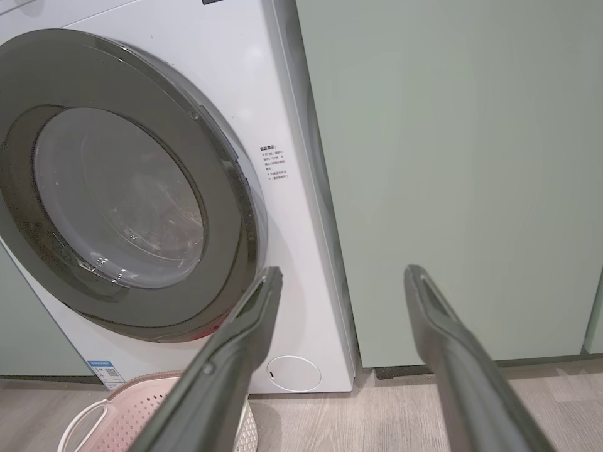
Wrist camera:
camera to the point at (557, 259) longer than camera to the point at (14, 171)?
nope

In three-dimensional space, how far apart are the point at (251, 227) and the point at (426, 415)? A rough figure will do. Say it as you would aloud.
fifty-two centimetres

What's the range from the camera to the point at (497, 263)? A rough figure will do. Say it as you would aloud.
forty-seven centimetres

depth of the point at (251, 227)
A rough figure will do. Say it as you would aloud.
forty-seven centimetres

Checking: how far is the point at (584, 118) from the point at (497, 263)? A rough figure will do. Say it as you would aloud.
twenty-four centimetres

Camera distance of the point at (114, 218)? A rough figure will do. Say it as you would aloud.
sixty-one centimetres

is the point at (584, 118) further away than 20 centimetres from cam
yep

